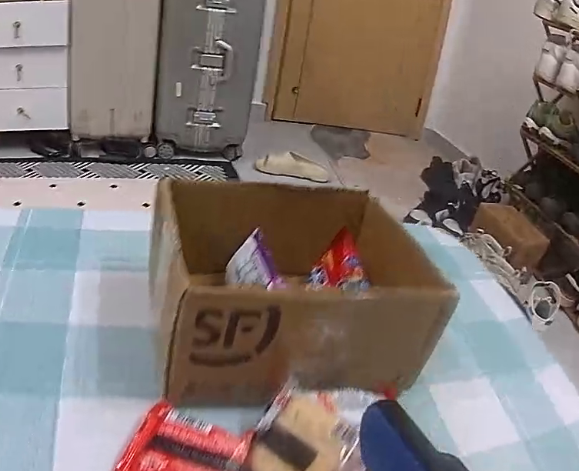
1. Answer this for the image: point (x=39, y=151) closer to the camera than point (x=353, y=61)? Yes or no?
Yes
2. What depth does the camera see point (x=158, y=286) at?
46 centimetres
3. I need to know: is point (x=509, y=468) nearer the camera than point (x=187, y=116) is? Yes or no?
Yes
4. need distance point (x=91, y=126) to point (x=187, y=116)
45 centimetres
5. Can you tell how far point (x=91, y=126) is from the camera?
200 centimetres
